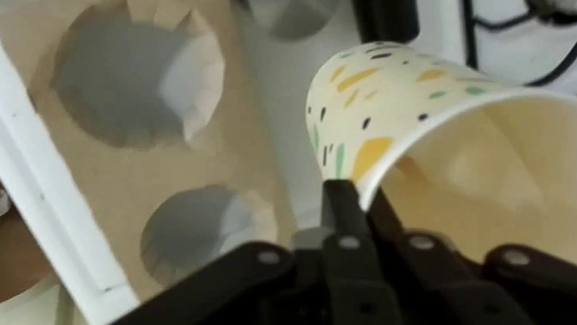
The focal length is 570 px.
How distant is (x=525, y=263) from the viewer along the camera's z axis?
0.121m

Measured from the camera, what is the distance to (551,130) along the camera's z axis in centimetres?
18.7

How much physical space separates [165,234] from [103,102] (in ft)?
0.315

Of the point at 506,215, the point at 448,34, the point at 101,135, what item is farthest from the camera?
the point at 448,34

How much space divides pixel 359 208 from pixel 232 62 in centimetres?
16.0

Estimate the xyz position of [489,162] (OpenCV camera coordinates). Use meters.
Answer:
(0.072, 0.000, 0.214)

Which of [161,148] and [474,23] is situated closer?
[161,148]

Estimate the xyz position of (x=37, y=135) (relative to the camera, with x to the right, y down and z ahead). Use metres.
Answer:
(-0.163, -0.017, 0.360)

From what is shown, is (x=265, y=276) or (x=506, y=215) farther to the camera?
(x=506, y=215)

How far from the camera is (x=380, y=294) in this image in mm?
103

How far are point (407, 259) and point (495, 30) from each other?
15.39 inches

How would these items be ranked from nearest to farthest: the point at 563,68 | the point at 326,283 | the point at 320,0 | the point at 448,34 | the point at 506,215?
the point at 326,283 < the point at 506,215 < the point at 320,0 < the point at 448,34 < the point at 563,68

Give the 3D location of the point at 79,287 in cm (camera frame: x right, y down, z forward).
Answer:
(-16.0, 9.6, 42.8)

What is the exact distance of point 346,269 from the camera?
0.382 ft

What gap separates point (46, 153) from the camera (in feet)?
1.207

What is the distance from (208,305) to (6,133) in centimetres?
30.4

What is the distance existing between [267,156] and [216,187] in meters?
0.043

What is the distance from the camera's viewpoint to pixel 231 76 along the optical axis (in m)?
0.294

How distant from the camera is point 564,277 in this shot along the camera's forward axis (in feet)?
0.386

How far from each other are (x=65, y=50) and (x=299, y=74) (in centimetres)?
16.4

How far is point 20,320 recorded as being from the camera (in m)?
0.662

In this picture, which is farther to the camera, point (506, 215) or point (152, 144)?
point (152, 144)

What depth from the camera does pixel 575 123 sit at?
178mm
